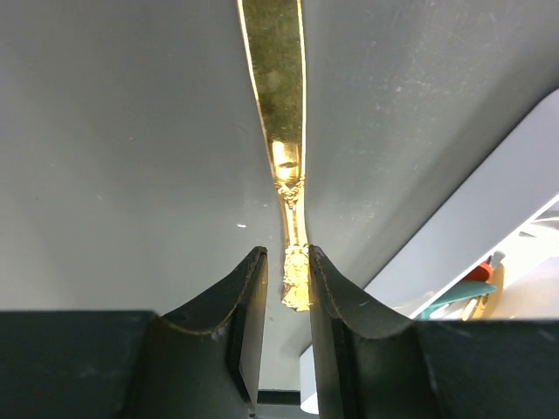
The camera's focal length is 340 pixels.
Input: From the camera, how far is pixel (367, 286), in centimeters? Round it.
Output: 21cm.
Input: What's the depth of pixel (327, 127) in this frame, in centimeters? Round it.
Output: 14cm.
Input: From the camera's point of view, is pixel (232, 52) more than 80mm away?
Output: Yes.
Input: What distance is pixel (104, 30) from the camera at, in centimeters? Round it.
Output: 11cm.
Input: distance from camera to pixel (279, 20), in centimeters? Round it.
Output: 11cm.
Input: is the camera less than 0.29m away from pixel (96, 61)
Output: Yes.
